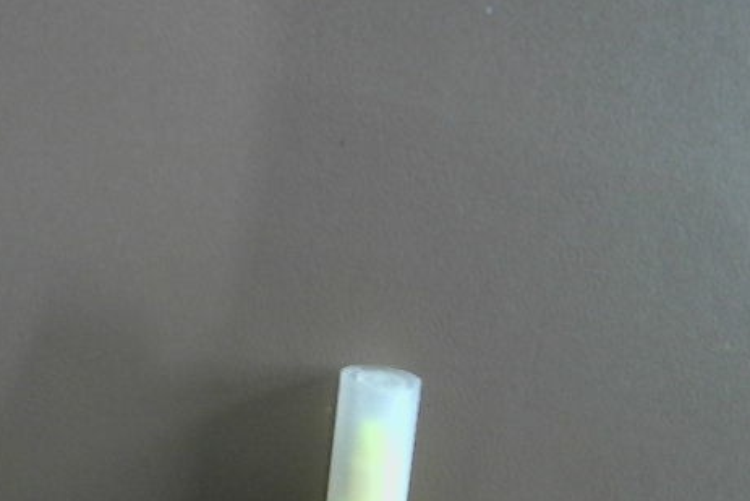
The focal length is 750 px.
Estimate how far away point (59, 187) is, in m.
0.145
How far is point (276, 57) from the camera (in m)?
0.144
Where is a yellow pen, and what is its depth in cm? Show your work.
Pixel: (376, 411)
Endpoints: (327, 491), (406, 499)
Size in the image = √((406 − 327)² + (499 − 491)²) = 79 px
True size ≈ 1.5 cm
Depth = focal length × true size / size in the image = 750 × 1.5 / 79 = 14.2 cm
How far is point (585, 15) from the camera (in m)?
0.145
